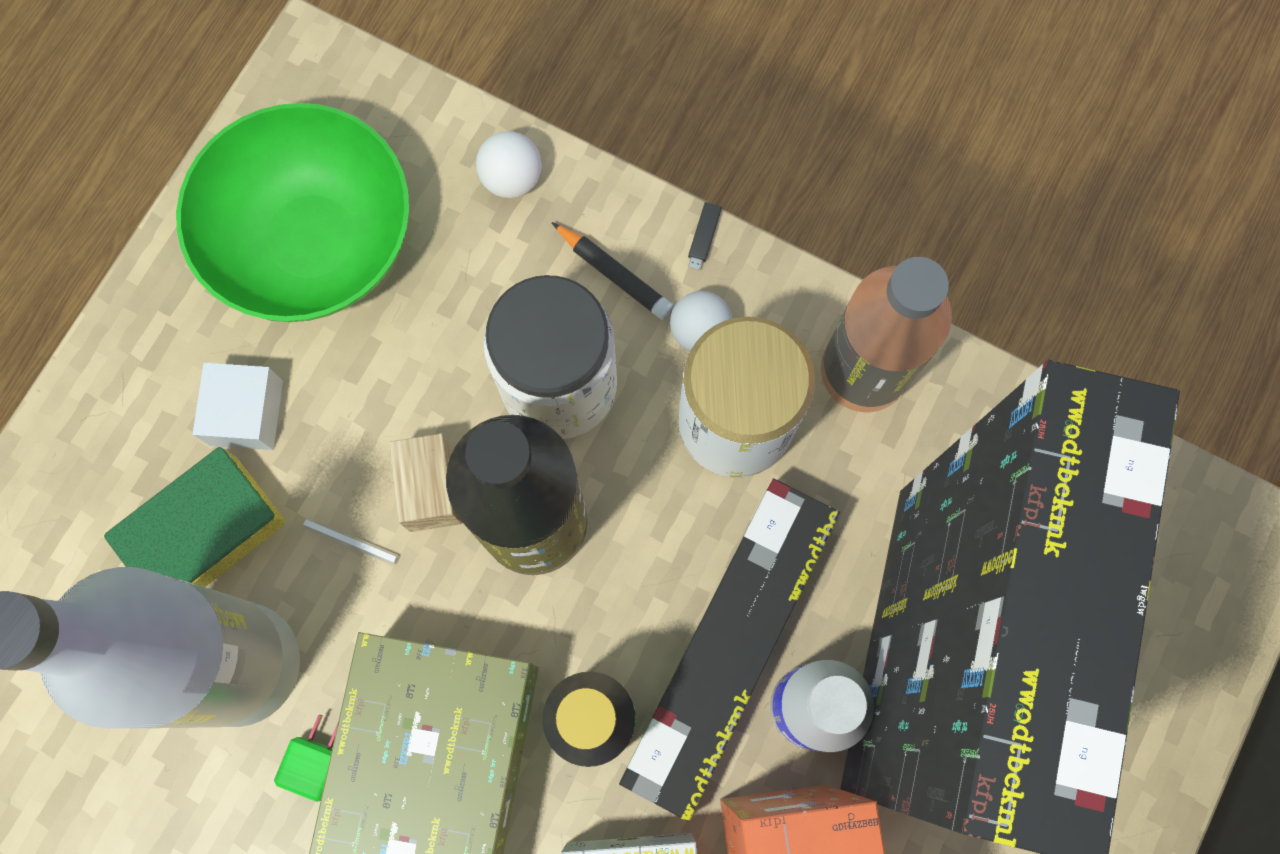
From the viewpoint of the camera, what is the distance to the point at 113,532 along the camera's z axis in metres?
0.78

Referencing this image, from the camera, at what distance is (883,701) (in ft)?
2.29

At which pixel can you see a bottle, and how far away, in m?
(518, 493), 0.625 m

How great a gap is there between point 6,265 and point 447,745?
1370 mm

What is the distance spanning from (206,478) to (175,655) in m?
0.21

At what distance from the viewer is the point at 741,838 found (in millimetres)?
623

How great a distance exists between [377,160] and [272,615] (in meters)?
0.30

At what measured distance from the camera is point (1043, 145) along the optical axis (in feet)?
5.95

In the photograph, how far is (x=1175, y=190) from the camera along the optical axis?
179.8 centimetres

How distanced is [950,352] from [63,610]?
0.55m

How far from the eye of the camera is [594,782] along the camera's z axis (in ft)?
2.54

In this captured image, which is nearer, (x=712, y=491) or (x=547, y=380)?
(x=547, y=380)

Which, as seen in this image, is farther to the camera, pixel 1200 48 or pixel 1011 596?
pixel 1200 48

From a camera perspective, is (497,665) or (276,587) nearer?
(497,665)

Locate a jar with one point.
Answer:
(552,354)

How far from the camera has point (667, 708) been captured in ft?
2.45

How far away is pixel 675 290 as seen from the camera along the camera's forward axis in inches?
33.20

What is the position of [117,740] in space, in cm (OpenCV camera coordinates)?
(-31.8, 19.1, 77.9)

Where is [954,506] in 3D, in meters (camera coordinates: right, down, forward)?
(0.156, 0.039, 0.633)
